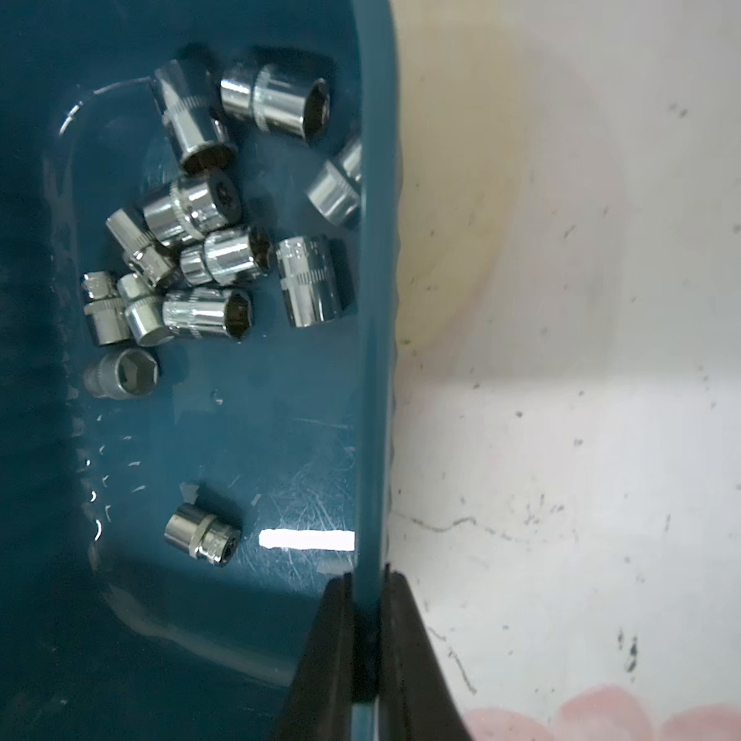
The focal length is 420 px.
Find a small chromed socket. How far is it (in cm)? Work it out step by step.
Location: (269, 96)
Opposite edges: (220, 84), (328, 115)
Span in pixels = √((328 - 220)² + (115 - 84)²) = 112 px
Actual span ≈ 3.3 cm
Depth = focal length · actual span / span in pixels = 420 · 3.3 / 112 = 12.4 cm
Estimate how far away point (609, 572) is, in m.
0.138
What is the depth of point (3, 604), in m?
0.160
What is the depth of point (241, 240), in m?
0.132
